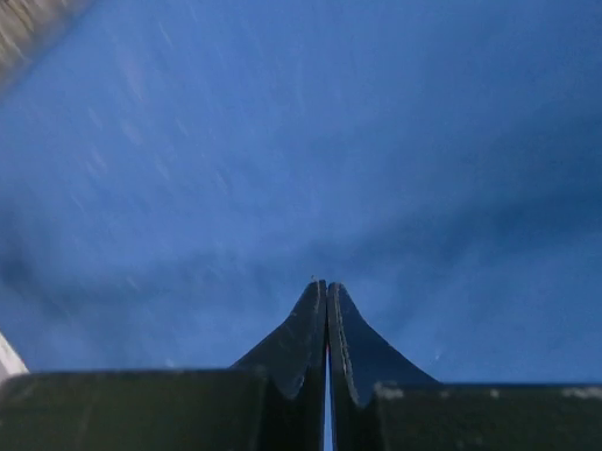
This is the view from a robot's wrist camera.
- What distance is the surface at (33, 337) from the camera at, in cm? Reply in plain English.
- Looking through the camera, the surface at (33, 337) is about 56.1 centimeters away.
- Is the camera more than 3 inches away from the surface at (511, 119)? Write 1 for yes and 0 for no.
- 1
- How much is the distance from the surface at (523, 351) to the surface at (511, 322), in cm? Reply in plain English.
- The distance of the surface at (523, 351) from the surface at (511, 322) is about 1.6 centimeters.
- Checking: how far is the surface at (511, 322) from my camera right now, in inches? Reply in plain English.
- Seen from the camera, the surface at (511, 322) lies at a depth of 8.3 inches.
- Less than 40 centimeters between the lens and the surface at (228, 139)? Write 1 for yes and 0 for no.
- 1
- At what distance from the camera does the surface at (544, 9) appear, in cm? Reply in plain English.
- From the lens, the surface at (544, 9) is about 16.0 centimeters away.
